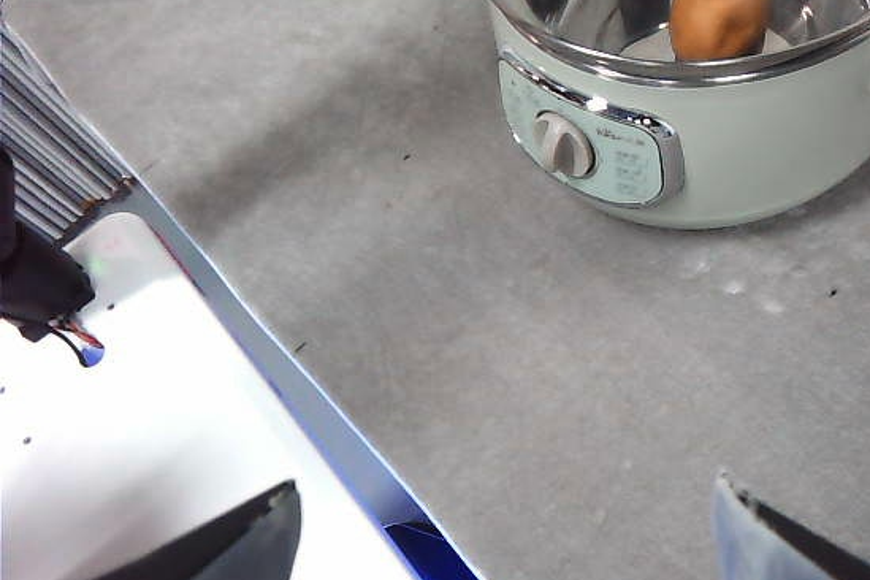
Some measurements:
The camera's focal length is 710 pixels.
Which side of the gripper, from the camera's view, would an incorrect description put the orange-brown potato on, right or left?
Left

Would the orange-brown potato be in the half of this photo touching the neighbouring image if the neighbour went on the left?
No

Would the lid be on the right or left hand side of a person facing the camera head-on?
Left

Which side of the lid is its near side to the gripper, left or right, as the camera sees it?
Left

Drag the pot at (667, 141) horizontally toward the nearest side edge of the frame. Which of its sides is at the front, right or left?
Right

